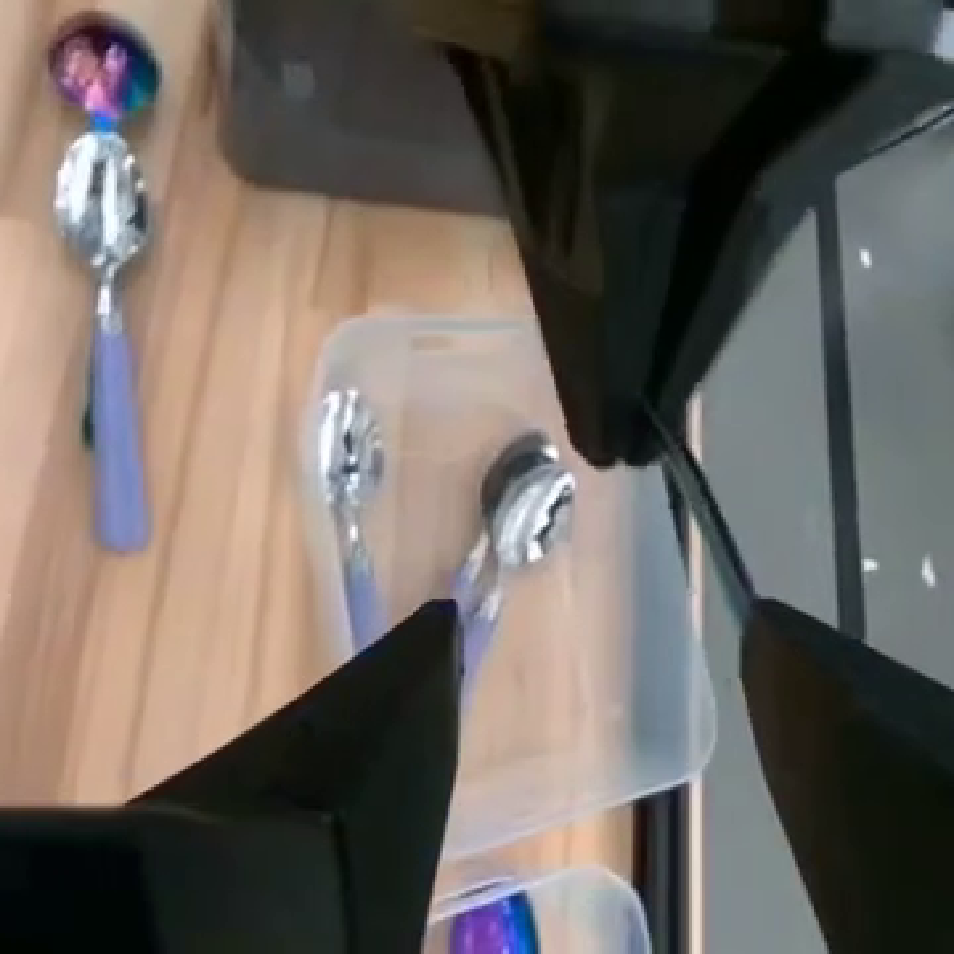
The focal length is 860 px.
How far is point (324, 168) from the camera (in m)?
0.401
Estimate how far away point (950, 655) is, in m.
1.780
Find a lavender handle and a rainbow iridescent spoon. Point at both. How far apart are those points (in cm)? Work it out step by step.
Lavender handle: at (120, 467), depth ≈ 33.5 cm
Rainbow iridescent spoon: at (102, 64), depth ≈ 36.4 cm
Gap in the image plane ≈ 17.5 cm
Depth gap = 36.4 - 33.5 = 2.9 cm
Distance = sqrt(gap in the image plane^2 + depth gap^2) = sqrt(17.5^2 + 2.9^2) = 17.7 cm
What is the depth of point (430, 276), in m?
0.432
